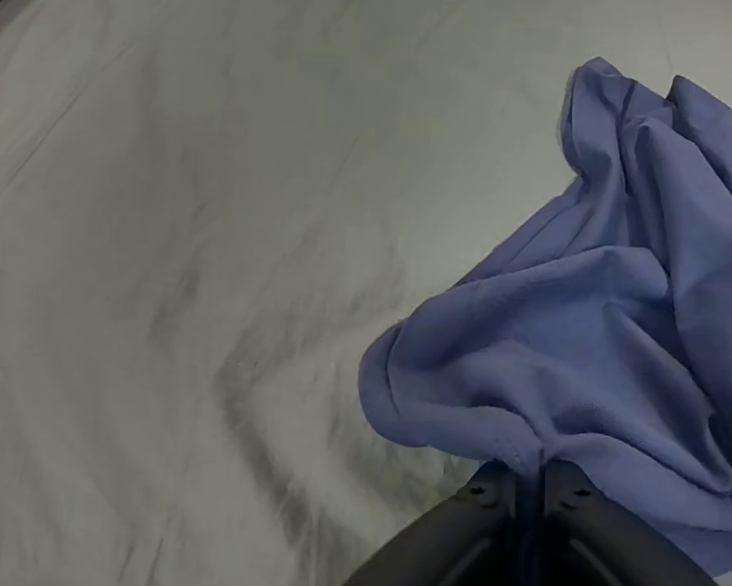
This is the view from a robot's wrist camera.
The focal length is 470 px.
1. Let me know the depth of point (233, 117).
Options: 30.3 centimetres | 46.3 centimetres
30.3 centimetres
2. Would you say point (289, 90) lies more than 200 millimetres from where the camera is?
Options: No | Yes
Yes
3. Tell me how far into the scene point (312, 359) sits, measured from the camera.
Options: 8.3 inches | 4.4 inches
8.3 inches
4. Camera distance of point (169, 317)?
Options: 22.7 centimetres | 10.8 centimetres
22.7 centimetres
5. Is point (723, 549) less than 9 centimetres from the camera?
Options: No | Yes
No
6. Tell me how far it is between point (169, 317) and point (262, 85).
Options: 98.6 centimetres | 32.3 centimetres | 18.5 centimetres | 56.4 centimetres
18.5 centimetres
